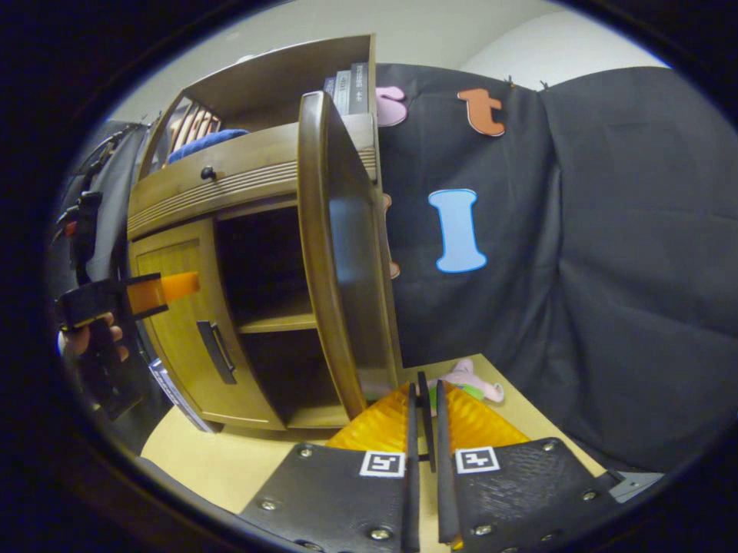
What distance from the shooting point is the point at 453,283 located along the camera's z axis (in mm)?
767

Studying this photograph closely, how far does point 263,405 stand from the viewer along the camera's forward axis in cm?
40.6

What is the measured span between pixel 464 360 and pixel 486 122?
95.7 centimetres

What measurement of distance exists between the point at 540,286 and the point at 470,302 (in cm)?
31.7

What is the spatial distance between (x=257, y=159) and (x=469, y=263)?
68.7cm

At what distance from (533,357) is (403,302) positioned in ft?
2.249

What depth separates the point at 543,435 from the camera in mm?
327

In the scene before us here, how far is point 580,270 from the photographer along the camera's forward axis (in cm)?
66.5

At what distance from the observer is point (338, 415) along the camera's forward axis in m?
0.446

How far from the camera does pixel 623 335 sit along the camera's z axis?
1.562 ft

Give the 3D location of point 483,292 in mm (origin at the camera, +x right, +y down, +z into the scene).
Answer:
(385, 60, 770)

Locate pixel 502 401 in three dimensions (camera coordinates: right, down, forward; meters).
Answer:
(0.332, 0.376, 0.498)

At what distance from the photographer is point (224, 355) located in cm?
36.6

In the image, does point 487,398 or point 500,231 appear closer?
point 487,398

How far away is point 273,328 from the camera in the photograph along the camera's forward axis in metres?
0.356

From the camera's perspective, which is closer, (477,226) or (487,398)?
(487,398)

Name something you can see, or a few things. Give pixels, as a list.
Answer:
- pale wooden floor (217, 461)

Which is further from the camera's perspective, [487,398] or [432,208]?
[432,208]
